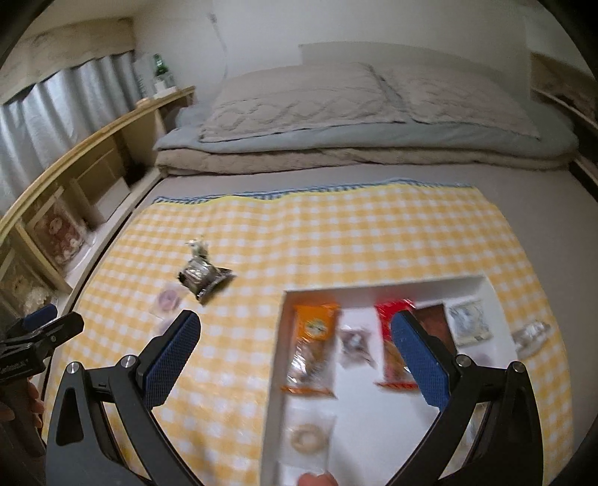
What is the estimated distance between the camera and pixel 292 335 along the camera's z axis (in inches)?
10.90

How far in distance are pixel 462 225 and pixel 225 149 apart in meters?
0.69

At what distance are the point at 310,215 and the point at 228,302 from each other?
0.24 m

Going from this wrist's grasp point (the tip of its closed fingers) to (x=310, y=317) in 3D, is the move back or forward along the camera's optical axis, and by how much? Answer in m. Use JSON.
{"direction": "forward", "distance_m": 0.158}

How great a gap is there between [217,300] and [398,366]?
294 millimetres

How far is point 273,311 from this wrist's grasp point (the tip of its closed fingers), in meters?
0.22

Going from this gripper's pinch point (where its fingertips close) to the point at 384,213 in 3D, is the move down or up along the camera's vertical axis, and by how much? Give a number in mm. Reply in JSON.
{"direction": "up", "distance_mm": 98}

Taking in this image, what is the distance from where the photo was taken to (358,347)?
0.26 metres

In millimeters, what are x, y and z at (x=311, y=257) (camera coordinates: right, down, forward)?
(30, 24, 397)

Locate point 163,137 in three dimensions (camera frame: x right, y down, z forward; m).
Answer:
(-0.494, -0.406, 0.705)

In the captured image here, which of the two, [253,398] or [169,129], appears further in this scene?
[169,129]

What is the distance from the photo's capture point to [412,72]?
0.64m

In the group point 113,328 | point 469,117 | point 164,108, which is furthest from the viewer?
point 164,108

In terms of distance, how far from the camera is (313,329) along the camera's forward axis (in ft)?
0.90

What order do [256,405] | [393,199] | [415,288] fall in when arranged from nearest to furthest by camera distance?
[256,405], [415,288], [393,199]

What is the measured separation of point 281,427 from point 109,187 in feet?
2.76

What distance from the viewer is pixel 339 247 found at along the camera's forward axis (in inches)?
15.81

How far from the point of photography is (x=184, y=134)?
2.273 ft

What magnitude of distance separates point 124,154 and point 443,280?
1.16 metres

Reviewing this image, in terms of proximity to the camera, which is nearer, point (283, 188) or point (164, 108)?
point (283, 188)

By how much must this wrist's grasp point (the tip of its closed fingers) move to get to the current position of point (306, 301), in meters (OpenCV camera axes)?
(0.016, 0.041, 0.176)

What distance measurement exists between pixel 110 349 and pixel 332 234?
1.562ft

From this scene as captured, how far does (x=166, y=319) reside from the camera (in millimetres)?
337

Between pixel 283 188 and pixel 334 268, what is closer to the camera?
pixel 334 268

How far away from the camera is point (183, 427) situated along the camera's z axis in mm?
207

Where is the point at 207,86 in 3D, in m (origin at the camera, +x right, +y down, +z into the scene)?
(-0.428, -0.779, 0.882)

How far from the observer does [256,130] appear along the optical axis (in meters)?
0.68
